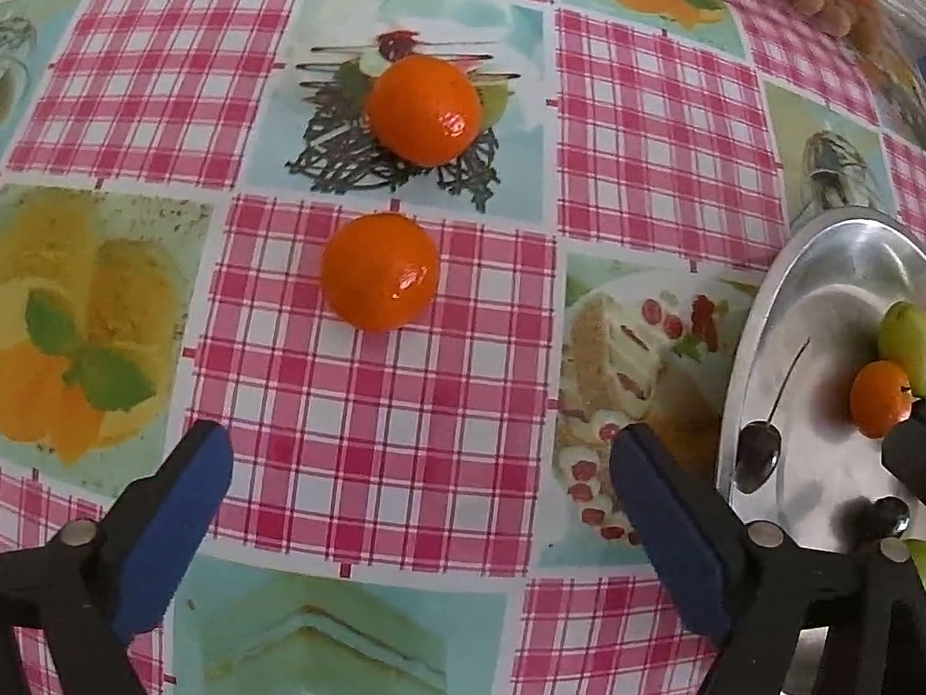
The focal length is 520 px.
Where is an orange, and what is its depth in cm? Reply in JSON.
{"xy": [423, 107], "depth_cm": 16.4}
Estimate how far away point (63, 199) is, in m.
0.176
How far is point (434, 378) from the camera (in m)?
0.170
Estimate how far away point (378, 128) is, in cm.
17.3
